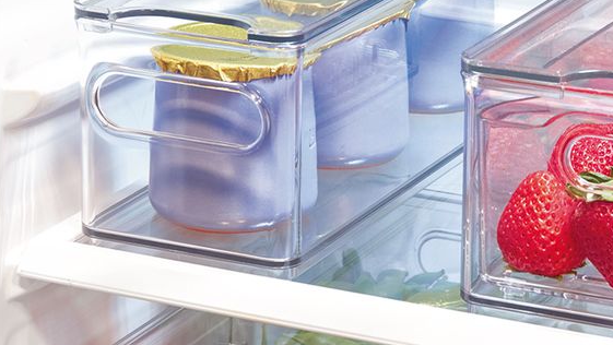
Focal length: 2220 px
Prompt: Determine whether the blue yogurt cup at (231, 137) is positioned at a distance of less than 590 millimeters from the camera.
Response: nope

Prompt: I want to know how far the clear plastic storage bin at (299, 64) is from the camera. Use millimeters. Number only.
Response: 960

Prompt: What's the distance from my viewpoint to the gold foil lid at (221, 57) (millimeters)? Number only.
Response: 969

